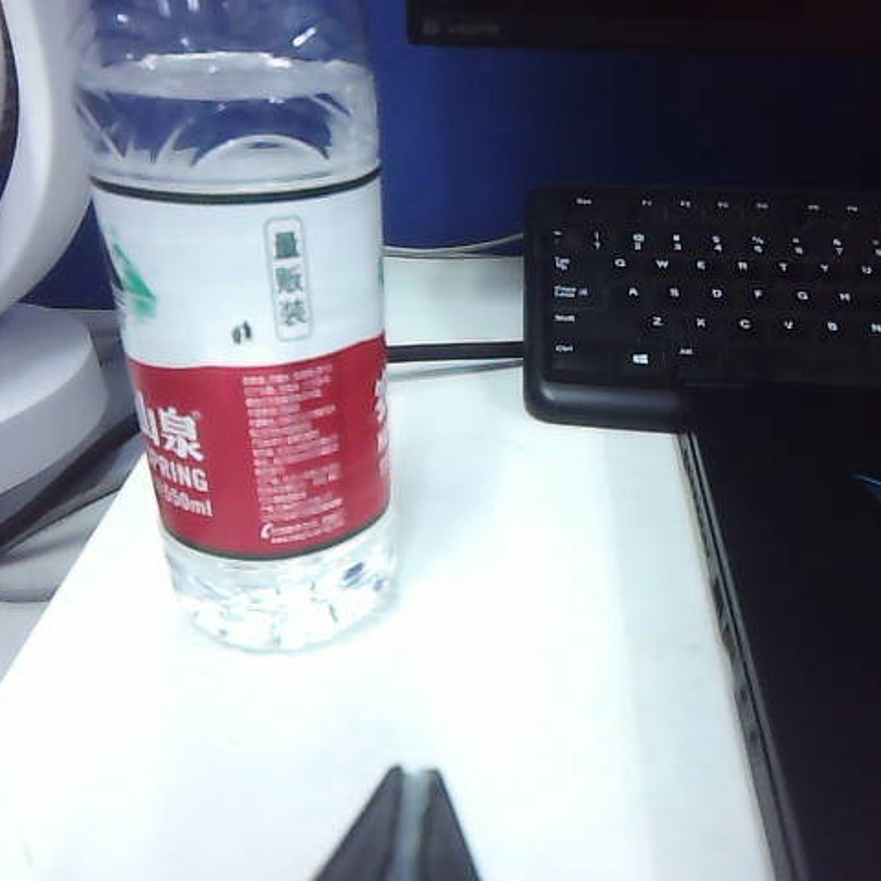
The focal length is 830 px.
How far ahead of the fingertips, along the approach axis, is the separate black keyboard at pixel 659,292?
29.5 cm more.
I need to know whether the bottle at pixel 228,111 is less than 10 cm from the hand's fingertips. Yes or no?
no
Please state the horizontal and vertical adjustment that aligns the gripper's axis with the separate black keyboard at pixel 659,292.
It's 8.0 cm to the right and 4.3 cm down in the gripper's frame.
